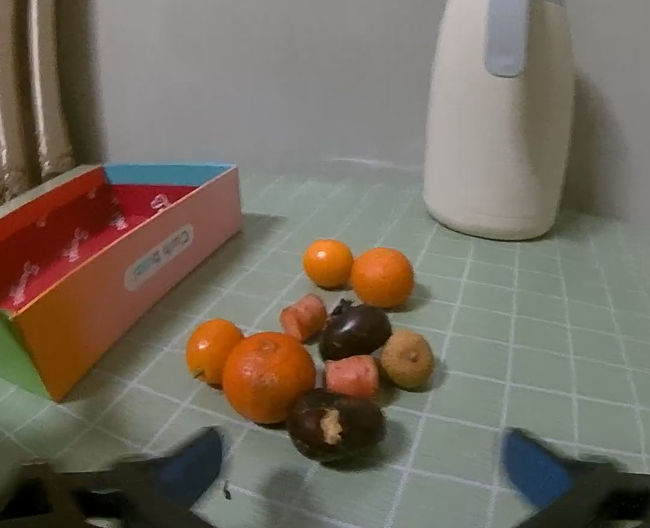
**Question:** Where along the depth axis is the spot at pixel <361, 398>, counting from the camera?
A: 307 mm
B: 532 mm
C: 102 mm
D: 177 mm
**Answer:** D: 177 mm

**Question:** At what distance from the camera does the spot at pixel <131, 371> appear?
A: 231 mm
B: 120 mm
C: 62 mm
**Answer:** A: 231 mm

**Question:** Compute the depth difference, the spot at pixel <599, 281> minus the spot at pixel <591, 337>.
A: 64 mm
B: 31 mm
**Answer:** A: 64 mm

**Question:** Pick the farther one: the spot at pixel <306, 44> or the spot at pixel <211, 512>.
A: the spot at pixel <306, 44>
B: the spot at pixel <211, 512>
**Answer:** A: the spot at pixel <306, 44>

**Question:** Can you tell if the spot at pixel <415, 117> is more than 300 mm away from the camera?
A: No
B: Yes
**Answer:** B: Yes

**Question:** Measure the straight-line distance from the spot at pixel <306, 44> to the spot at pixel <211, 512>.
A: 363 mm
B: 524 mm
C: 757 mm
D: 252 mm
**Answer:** B: 524 mm

